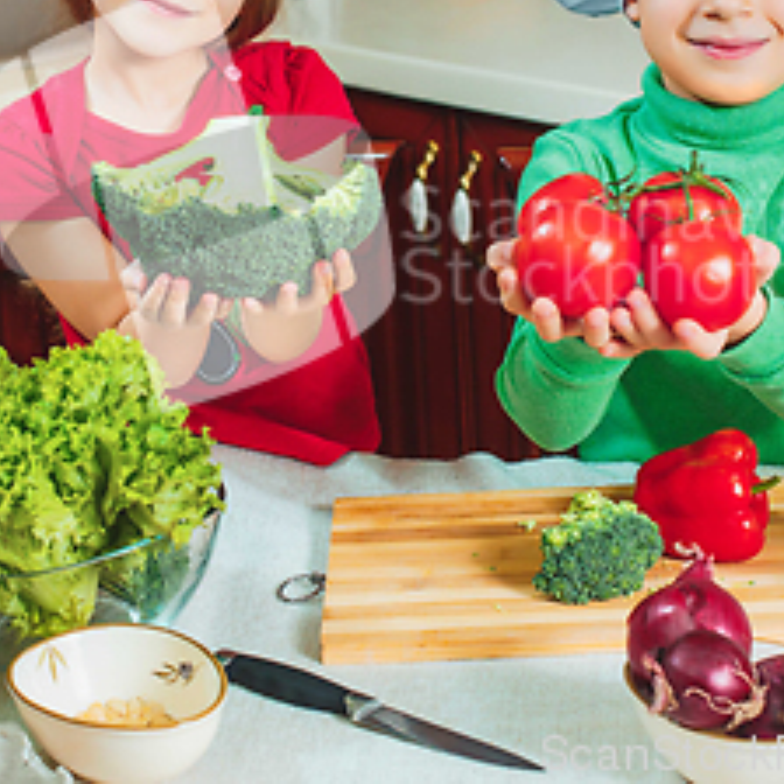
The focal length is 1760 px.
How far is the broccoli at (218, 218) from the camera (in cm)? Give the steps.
Opposite edges: (107, 224), (379, 179)
Real span ≈ 16.0 cm
Span in the image = √((379 − 107)² + (224 − 179)²) = 276 px
Distance = focal length × real span ÷ span in the image = 1760 × 16.0 ÷ 276 = 102.0 cm
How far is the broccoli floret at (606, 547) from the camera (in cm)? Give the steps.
Opposite edges: (540, 549), (663, 548)
Real span ≈ 6.6 cm
Span in the image = √((663 − 540)² + (549 − 548)²) = 123 px
Distance = focal length × real span ÷ span in the image = 1760 × 6.6 ÷ 123 = 94.4 cm
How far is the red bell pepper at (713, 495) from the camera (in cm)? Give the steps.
Opposite edges: (635, 482), (776, 482)
Real span ≈ 7.7 cm
Span in the image = 776 − 635 = 141 px
Distance = focal length × real span ÷ span in the image = 1760 × 7.7 ÷ 141 = 96.1 cm
